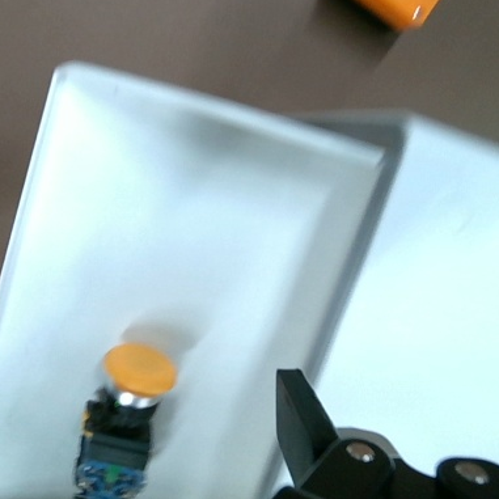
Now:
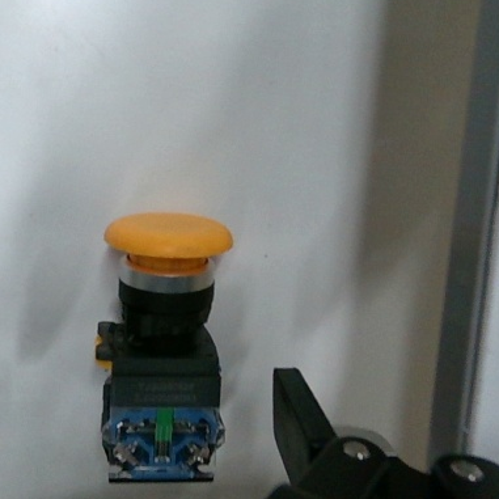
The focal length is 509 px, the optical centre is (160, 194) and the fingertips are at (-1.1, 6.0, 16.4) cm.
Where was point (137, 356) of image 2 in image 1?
[107, 434]
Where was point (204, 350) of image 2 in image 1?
[144, 437]
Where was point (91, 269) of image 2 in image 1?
[90, 365]
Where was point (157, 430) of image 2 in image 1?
[107, 475]
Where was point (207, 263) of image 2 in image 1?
[157, 395]
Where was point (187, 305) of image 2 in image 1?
[141, 413]
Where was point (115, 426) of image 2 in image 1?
[84, 468]
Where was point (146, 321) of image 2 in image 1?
[115, 417]
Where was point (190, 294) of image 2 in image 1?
[144, 408]
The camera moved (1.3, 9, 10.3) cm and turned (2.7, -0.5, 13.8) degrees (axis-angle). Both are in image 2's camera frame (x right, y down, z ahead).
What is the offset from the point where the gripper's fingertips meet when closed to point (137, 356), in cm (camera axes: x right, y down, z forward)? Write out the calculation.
Same point in image 1: (107, 434)
Lens distortion: small
With the camera's turn undone = (107, 434) rotated by (-2.7, 0.5, -13.8) degrees = (173, 469)
Parallax in y = 469 - 356 = 113 px
Pixels from centre = 469 - 194 = 275 px
Depth = (focal length × move down - pixels from centre × move ahead) / parallax = (509 × 9 - 275 × 10.3) / 113 = (4581 - 2832.5) / 113 = 1748.5 / 113 = 15.5 cm
Right of the camera = (x - centre x) × depth / focal length = (137 - 160) × 15.5 / 509 = -0.7 cm
Down from the camera = (y - centre y) × depth / focal length = (356 - 194) × 15.5 / 509 = 4.9 cm
Offset = (right, down, depth) - fingertips = (-0.7, 4.9, 15.5) - (-1.1, 6.0, 16.4) = (0.4, -1.1, -0.9) cm
Between the fingers? maybe
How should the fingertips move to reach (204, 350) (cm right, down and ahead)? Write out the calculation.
Same point in image 1: (144, 437)
Lens distortion: small
With the camera's turn undone = (144, 437) rotated by (-2.7, 0.5, -13.8) degrees = (211, 463)
Parallax in y = 463 - 350 = 113 px
Pixels from centre = 463 - 194 = 269 px
Depth = (focal length × move down - pixels from centre × move ahead) / parallax = (509 × 9 - 269 × 10.3) / 113 = (4581 - 2770.7) / 113 = 1810.3 / 113 = 16.0 cm
Right of the camera = (x - centre x) × depth / focal length = (204 - 160) × 16.0 / 509 = 1.4 cm
Down from the camera = (y - centre y) × depth / focal length = (350 - 194) × 16.0 / 509 = 4.9 cm
Offset = (right, down, depth) - fingertips = (1.4, 4.9, 16.0) - (-1.1, 6.0, 16.4) = (2.5, -1.1, -0.4) cm
Between the fingers? maybe
